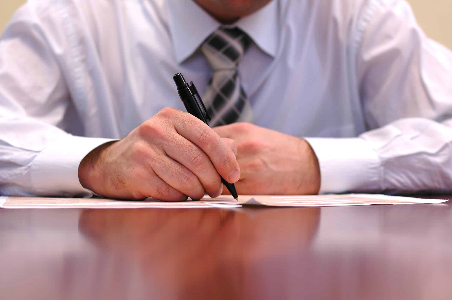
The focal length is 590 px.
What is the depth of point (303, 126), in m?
0.930
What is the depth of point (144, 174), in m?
0.543
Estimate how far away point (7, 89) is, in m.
0.763
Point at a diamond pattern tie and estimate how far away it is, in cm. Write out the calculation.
Position in the image: (226, 76)
Edge pixels: (225, 28), (228, 123)
Apparent size = √((228 − 225)² + (123 − 28)²) = 95 px
Physical size ≈ 13.2 cm
Depth = focal length × physical size ÷ apparent size = 590 × 13.2 ÷ 95 = 82.0 cm
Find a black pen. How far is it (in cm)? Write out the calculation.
Position in the image: (197, 112)
Edge pixels: (179, 73), (237, 200)
Apparent size = √((237 − 179)² + (200 − 73)²) = 140 px
Physical size ≈ 13.2 cm
Depth = focal length × physical size ÷ apparent size = 590 × 13.2 ÷ 140 = 55.6 cm
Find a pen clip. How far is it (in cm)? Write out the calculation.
Position in the image: (199, 100)
Edge pixels: (190, 81), (209, 120)
Apparent size = √((209 − 190)² + (120 − 81)²) = 43 px
Physical size ≈ 4.1 cm
Depth = focal length × physical size ÷ apparent size = 590 × 4.1 ÷ 43 = 56.3 cm
